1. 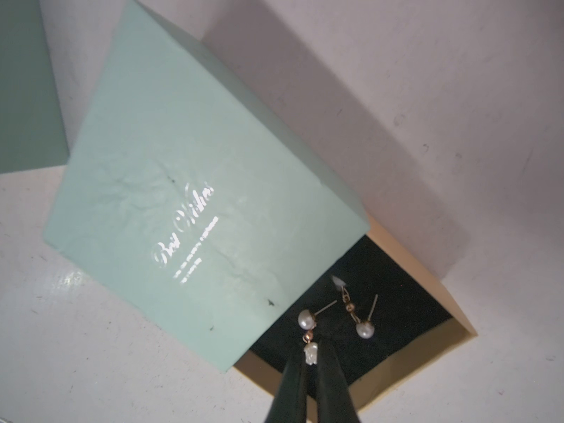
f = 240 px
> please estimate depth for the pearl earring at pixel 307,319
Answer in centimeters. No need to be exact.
12
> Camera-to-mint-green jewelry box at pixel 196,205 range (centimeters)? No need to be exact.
9
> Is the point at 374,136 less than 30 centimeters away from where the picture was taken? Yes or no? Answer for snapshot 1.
yes
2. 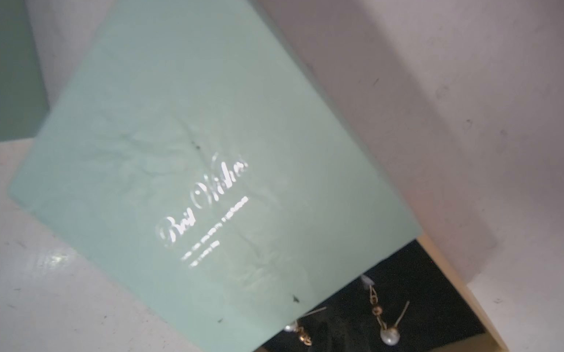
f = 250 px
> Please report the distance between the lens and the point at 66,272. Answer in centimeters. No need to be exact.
15
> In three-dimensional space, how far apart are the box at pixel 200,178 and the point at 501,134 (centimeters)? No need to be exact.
11
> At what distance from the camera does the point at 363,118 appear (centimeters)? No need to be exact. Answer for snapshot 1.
10
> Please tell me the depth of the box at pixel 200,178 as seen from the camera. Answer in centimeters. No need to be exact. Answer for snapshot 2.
7
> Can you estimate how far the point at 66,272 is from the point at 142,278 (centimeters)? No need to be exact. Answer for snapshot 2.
9
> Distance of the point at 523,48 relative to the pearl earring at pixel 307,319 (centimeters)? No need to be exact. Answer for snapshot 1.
14
